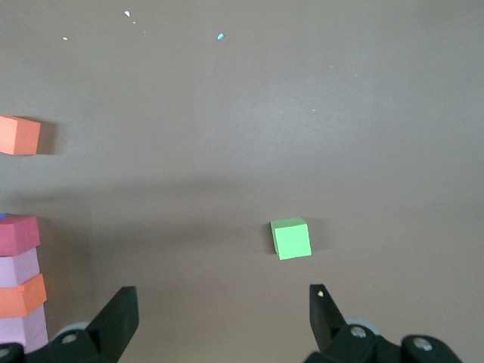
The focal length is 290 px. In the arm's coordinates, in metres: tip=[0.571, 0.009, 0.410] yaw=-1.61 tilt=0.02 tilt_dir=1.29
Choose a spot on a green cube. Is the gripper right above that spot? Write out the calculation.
Green cube: pixel (290, 232)
Where the gripper would land: (240, 189)
Error right in the picture ≈ 0.089 m
Error up in the picture ≈ -0.072 m
Picture right, in the arm's axes = (cos(yaw), sin(yaw)) = (cos(-1.61), sin(-1.61)) = (-0.039, -0.999)
Picture up, in the arm's axes = (-sin(yaw), cos(yaw)) = (0.999, -0.039)
Move = error right × picture right + error up × picture up = 0.089 × (-0.039, -0.999) + (-0.072) × (0.999, -0.039) = (-0.075, -0.086) m
Goal = tip + move = (0.571, 0.009) + (-0.075, -0.086) = (0.496, -0.077) m
Distance to move = √((-0.075)² + (-0.086)²) = 0.114 m
Lined up (within 0.02 m)? 0.114 ≥ 0.02, so no
